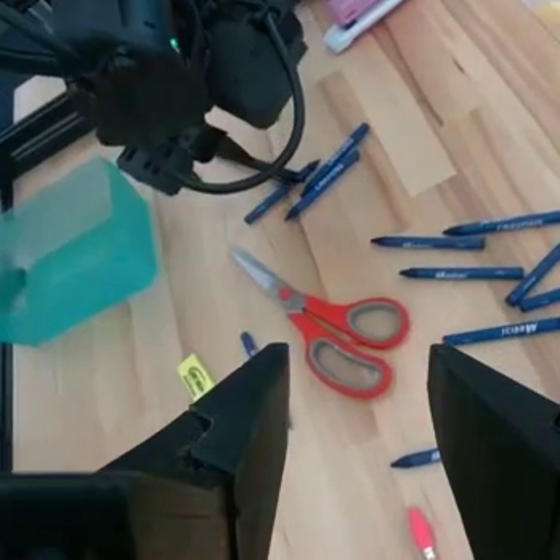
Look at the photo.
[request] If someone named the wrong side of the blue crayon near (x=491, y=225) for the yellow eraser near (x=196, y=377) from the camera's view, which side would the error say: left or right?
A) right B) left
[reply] A) right
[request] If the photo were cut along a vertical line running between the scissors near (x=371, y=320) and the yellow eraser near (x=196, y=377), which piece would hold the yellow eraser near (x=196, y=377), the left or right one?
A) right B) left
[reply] B) left
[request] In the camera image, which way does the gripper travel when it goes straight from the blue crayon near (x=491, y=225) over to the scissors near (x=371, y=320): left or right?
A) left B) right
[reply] A) left
